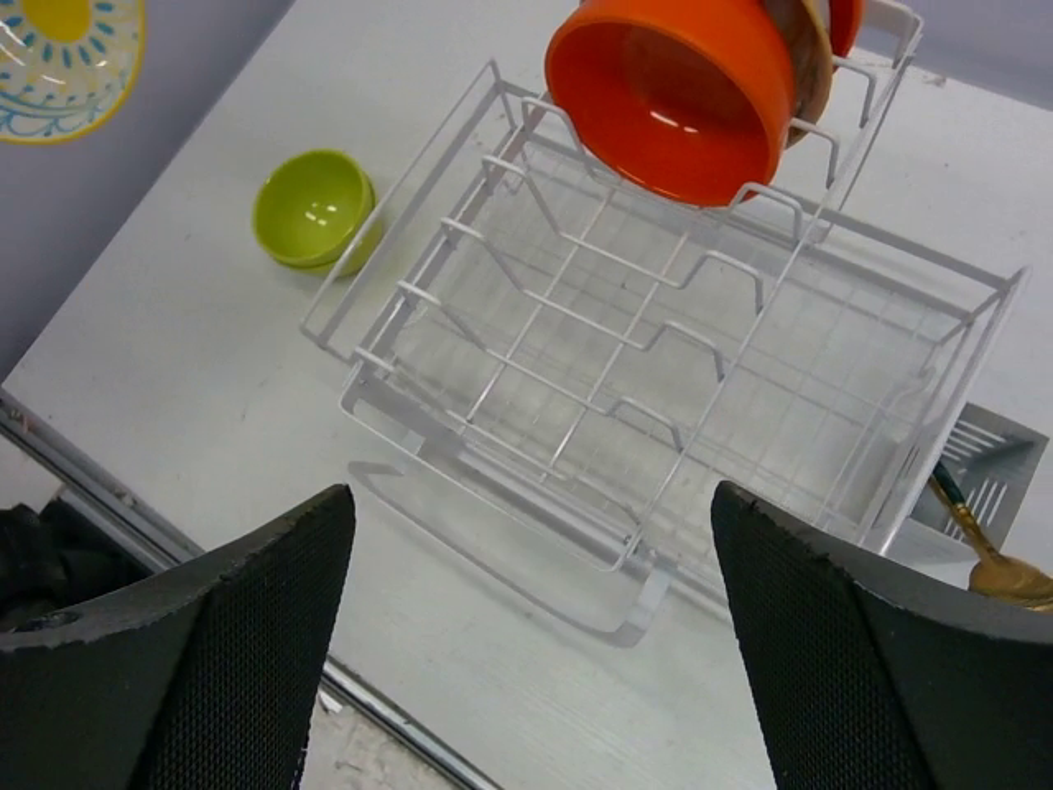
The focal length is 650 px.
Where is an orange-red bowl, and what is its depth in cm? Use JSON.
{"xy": [675, 92], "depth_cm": 29.1}
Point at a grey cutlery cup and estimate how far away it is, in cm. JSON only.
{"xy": [986, 446], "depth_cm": 40.4}
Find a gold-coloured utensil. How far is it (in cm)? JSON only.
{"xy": [996, 576], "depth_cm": 31.8}
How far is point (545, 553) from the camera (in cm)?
51.4
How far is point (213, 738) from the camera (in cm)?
8.4
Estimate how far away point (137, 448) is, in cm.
60.5
